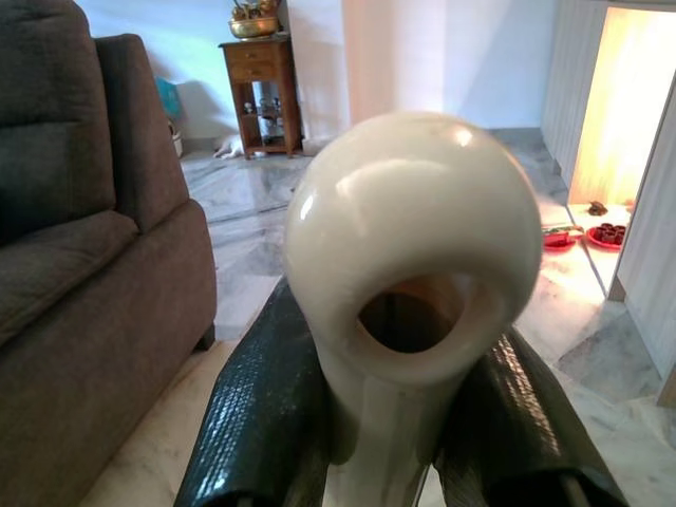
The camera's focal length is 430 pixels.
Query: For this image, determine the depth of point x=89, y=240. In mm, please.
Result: 776
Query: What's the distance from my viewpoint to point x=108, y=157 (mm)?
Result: 821
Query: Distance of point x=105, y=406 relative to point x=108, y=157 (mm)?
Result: 464
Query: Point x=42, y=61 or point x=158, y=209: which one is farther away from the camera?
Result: point x=158, y=209
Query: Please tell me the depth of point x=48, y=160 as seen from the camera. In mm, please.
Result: 771
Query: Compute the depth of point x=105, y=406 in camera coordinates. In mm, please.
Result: 792
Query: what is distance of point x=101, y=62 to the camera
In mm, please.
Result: 822
